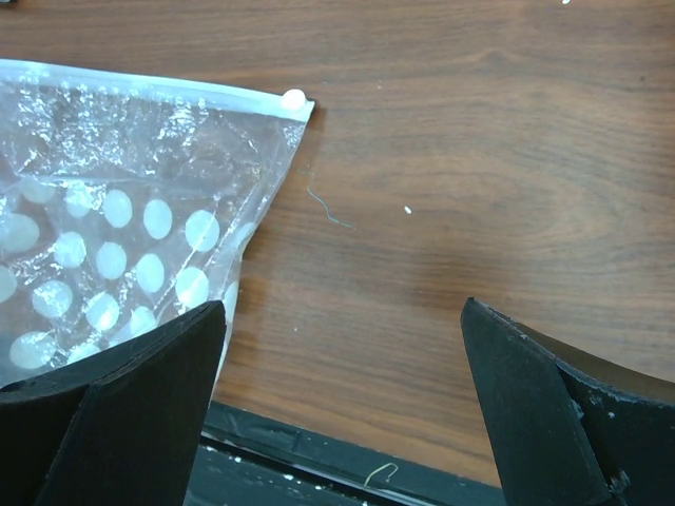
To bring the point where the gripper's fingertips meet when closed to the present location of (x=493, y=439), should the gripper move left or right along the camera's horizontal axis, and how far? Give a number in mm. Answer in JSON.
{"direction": "right", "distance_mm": 44}

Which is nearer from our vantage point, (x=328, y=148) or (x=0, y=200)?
(x=328, y=148)

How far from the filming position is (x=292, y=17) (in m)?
0.27

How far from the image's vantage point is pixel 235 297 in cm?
29.4

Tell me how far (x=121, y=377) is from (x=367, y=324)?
198 millimetres

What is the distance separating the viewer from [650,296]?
0.722 feet

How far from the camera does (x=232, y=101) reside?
0.910ft

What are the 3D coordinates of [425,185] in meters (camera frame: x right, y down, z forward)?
(0.048, -0.045, 0.251)

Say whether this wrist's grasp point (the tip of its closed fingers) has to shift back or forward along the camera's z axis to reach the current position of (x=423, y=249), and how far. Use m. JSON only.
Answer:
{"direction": "forward", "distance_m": 0.106}

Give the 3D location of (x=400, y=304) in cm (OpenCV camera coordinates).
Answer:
(3.4, 2.8, 26.3)

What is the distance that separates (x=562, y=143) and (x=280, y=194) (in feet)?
0.57

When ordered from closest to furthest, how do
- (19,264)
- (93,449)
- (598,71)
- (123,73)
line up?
(93,449) < (598,71) < (123,73) < (19,264)

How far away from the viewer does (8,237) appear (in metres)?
0.32

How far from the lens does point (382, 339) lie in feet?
0.88

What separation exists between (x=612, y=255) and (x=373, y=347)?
5.81 inches

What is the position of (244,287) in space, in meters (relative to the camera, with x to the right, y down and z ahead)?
(-0.073, 0.020, 0.297)

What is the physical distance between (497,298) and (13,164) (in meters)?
0.36

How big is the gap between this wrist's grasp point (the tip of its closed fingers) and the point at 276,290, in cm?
14.7

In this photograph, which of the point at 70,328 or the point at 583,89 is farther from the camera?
the point at 70,328

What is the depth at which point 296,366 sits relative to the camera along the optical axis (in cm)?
28.9

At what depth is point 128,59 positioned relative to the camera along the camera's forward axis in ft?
1.02

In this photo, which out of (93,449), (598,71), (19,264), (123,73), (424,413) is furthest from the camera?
(19,264)

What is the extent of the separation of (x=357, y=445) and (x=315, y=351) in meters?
0.07

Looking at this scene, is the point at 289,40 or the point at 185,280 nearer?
the point at 289,40

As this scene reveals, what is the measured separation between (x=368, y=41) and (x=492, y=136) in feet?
0.32

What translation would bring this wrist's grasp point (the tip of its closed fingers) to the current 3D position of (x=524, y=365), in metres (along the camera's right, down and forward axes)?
(0.044, 0.007, -0.051)

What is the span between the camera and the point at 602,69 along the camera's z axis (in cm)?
21.7
